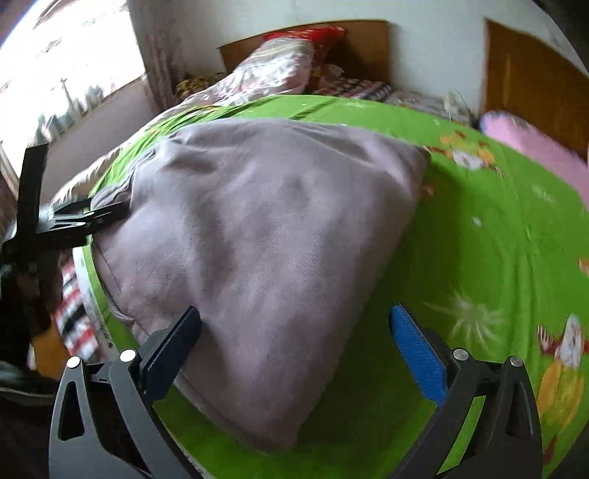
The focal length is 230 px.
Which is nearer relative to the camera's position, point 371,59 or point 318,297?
point 318,297

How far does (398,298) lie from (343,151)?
0.13m

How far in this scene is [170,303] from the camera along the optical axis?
4.35 inches

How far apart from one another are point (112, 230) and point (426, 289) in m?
0.27

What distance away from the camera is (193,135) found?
0.706 feet

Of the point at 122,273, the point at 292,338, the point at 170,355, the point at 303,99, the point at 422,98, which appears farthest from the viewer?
the point at 422,98

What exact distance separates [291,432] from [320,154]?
0.602ft

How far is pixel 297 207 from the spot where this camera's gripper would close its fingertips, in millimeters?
62

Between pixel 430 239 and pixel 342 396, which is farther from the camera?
pixel 430 239

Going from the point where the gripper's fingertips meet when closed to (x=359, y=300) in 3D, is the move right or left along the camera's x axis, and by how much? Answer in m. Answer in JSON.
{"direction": "right", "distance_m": 0.031}

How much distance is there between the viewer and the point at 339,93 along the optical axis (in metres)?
1.06

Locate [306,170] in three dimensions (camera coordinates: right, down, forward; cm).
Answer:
(0.7, -5.6, 16.2)

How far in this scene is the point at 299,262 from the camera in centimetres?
11.9

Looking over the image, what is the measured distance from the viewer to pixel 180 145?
202 millimetres

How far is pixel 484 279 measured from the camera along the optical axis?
0.14 metres

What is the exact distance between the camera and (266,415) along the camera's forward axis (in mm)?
78

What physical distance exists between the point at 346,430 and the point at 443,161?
31.1 cm

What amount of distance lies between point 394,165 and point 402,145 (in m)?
0.04

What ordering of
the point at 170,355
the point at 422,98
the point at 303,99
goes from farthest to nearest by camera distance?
the point at 422,98
the point at 303,99
the point at 170,355

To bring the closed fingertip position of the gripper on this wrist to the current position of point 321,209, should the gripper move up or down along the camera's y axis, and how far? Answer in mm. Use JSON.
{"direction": "up", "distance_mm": 59}

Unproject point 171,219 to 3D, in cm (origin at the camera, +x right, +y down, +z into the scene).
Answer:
(-9.0, -1.9, 14.5)

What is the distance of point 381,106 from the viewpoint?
387 millimetres

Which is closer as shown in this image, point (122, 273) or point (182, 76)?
point (122, 273)

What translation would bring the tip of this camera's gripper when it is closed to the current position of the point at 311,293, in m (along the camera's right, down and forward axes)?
(0.006, -0.014, -0.021)

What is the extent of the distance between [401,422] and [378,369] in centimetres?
4.0

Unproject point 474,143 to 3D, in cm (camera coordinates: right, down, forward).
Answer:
(30.7, -17.7, 27.7)

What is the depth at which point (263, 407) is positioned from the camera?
0.263 feet
